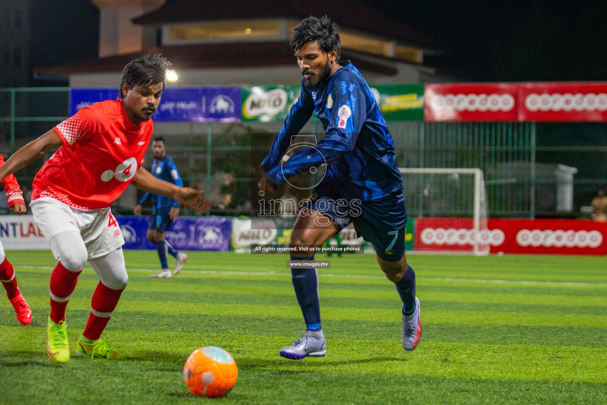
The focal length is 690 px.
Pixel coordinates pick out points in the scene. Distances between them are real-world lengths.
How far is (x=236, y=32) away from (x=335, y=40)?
34863mm

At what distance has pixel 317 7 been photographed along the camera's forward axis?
39.4 meters

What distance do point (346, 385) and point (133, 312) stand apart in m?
3.38

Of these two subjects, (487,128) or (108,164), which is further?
(487,128)

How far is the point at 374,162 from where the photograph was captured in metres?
4.29

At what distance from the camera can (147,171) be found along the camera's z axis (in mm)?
4419

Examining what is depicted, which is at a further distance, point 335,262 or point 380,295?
point 335,262

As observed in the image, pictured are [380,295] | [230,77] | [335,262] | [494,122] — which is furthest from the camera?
[230,77]

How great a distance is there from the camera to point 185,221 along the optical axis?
18754 millimetres

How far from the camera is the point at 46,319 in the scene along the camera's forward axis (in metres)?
5.93

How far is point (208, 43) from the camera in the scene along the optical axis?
3735cm

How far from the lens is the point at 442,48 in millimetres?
43923

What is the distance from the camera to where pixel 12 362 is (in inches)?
163

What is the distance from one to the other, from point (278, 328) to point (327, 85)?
246 cm

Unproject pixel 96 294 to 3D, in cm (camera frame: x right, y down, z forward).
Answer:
(-129, 58, 434)

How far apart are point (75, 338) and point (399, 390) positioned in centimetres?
255

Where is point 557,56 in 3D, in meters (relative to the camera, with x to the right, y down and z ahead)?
(14.65, -8.38, 39.83)

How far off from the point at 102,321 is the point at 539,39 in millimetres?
40050

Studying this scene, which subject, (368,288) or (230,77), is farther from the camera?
(230,77)

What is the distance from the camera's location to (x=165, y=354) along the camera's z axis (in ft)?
14.9

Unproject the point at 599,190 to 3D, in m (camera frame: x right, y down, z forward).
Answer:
(8.54, -0.34, 19.94)

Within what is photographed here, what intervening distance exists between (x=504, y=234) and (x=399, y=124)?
500cm

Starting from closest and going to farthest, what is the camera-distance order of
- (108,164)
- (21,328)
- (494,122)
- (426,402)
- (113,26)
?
(426,402) → (108,164) → (21,328) → (494,122) → (113,26)
